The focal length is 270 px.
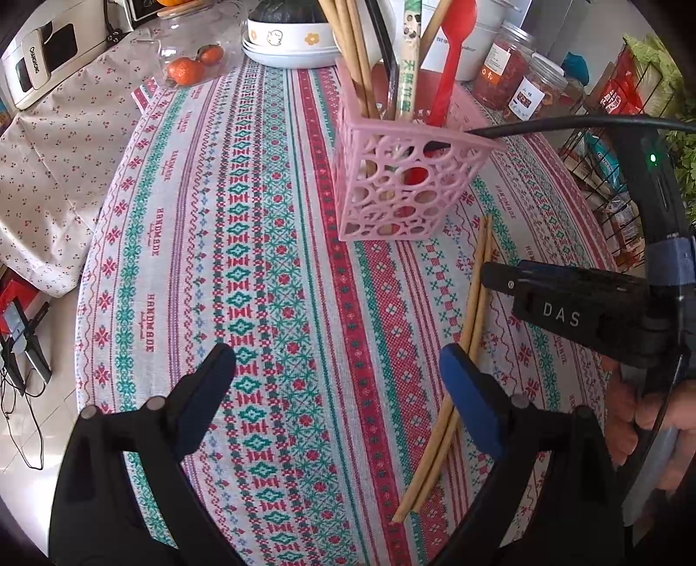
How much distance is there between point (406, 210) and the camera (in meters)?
0.156

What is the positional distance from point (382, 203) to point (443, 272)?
0.234 feet

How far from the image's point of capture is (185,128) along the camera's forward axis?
0.705ft

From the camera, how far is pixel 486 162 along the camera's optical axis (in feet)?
0.770

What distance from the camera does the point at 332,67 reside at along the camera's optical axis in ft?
0.926

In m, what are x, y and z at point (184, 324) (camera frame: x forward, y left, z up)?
(0.149, 0.096, -0.032)

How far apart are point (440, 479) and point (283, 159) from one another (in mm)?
262

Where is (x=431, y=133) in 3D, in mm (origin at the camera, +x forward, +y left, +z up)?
(94, -39, 57)

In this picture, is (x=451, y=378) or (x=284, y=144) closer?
(x=451, y=378)

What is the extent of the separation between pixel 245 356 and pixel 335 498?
4.03 inches

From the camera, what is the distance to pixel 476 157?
10.8 centimetres

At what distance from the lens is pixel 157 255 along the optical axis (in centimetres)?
16.4

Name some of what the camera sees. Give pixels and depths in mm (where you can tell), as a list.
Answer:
- pink perforated utensil holder [400,182]: 129 mm
- red spoon [448,65]: 113 mm
- squash [289,11]

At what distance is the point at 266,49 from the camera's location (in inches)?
9.14

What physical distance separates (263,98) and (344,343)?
0.864 ft

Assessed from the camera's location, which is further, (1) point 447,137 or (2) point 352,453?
(2) point 352,453

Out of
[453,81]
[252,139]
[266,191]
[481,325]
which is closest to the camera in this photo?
[453,81]

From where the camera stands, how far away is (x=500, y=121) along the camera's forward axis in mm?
279
